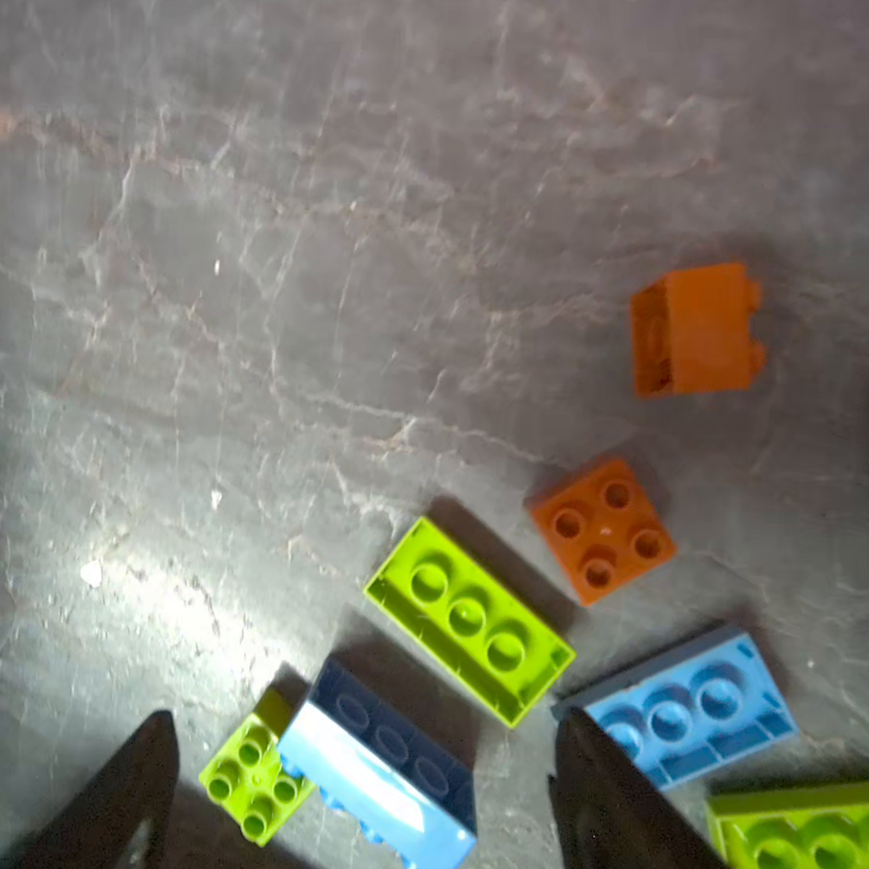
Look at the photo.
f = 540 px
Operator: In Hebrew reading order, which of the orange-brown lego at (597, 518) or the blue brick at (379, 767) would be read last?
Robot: the blue brick
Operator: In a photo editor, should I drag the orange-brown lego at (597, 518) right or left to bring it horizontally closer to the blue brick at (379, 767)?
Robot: left
